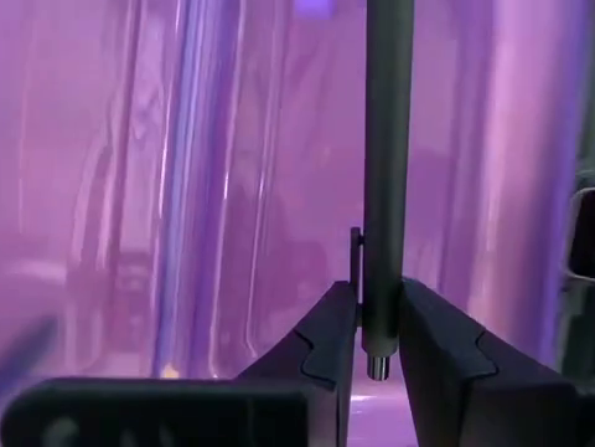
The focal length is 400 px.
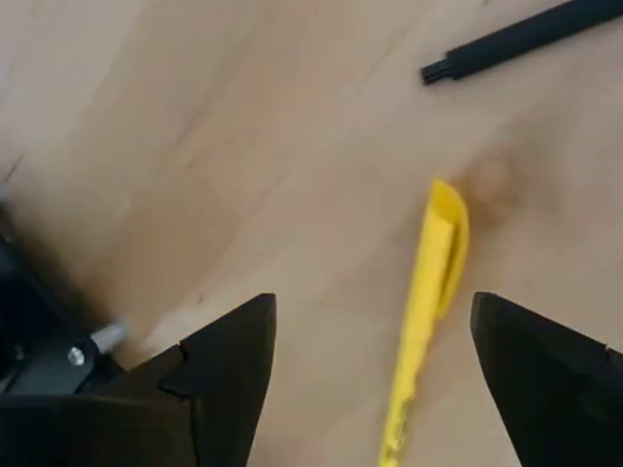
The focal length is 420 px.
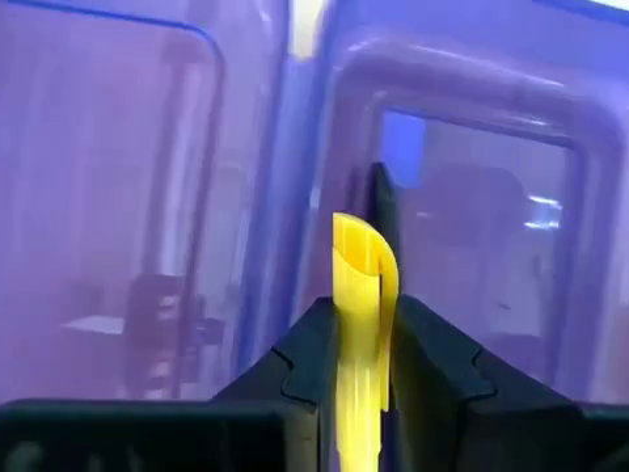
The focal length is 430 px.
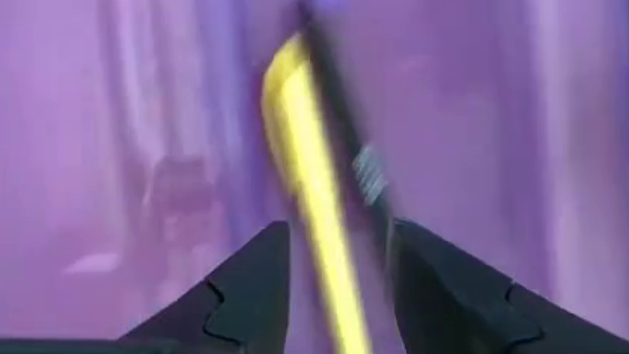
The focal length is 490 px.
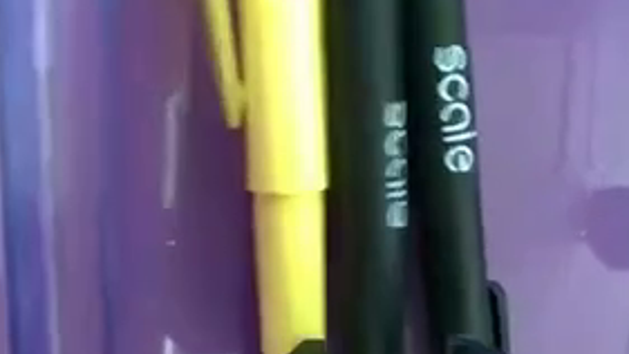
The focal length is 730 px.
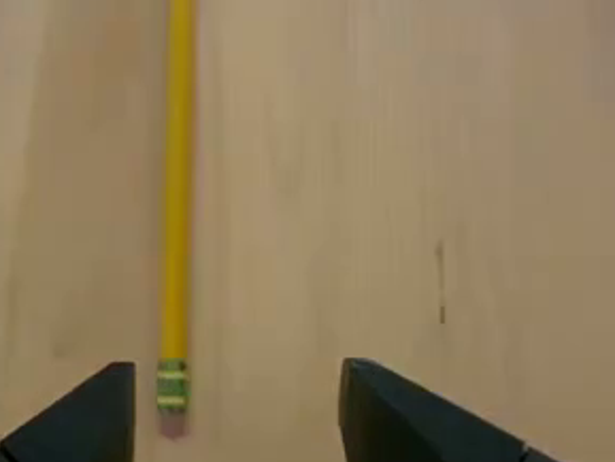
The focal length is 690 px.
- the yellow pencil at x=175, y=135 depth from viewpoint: 19.4 centimetres
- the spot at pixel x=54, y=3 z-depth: 21.5 centimetres
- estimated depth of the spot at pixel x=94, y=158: 20.0 centimetres
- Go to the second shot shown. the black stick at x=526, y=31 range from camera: 12.5 centimetres
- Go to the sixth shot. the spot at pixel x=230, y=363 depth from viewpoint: 17.8 centimetres
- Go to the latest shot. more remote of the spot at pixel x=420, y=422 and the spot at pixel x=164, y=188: the spot at pixel x=164, y=188
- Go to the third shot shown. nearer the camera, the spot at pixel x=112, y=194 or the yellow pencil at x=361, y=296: the yellow pencil at x=361, y=296
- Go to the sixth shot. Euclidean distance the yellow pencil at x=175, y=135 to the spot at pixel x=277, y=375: 7.3 centimetres
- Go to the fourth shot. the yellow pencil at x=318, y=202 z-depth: 17.8 centimetres
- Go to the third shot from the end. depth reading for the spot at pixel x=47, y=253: 16.5 centimetres
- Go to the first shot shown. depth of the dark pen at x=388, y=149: 8.9 centimetres
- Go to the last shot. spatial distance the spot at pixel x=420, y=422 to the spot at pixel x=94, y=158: 14.6 centimetres
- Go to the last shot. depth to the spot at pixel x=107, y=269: 18.8 centimetres
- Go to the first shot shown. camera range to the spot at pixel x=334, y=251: 15.9 centimetres
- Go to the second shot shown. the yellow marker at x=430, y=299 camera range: 14.4 centimetres
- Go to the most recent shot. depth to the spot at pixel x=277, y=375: 17.7 centimetres
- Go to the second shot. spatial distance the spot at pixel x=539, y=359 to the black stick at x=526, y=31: 10.1 centimetres
